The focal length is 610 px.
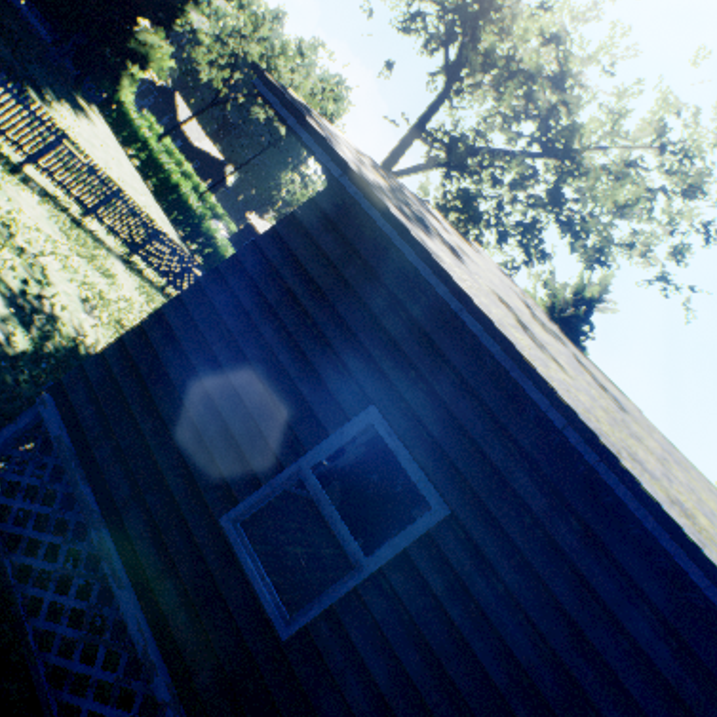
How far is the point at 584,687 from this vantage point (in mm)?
4471

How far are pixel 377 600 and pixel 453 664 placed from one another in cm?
65

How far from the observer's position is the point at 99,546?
207 inches

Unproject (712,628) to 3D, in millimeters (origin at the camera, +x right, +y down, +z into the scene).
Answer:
(2308, 1726, 4421)

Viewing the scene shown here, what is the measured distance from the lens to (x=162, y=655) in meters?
5.02

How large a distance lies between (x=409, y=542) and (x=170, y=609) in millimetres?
1998

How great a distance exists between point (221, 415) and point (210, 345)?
691 mm

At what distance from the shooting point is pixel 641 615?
14.8ft

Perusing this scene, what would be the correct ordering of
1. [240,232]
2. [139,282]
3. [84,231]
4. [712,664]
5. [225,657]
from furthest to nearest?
[240,232] > [139,282] > [84,231] > [225,657] > [712,664]

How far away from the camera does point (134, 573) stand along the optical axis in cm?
524

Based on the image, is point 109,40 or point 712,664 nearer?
point 712,664

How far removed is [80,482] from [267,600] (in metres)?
1.96

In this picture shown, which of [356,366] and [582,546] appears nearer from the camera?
[582,546]

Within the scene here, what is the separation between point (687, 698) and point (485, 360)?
2.47 metres

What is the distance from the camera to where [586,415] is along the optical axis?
393cm

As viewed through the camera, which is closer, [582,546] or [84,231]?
[582,546]

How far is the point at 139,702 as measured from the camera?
5.05 m

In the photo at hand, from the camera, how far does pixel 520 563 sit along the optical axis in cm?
474

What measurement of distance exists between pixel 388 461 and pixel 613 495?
11.6 m

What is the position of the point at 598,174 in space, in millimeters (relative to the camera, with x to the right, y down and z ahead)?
(8647, -6766, 21798)

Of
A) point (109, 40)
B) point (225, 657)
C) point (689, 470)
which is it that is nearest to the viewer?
point (225, 657)

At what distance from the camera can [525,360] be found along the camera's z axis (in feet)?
12.4

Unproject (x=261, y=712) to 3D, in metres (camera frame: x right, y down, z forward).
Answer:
(-0.72, 2.52, 4.79)
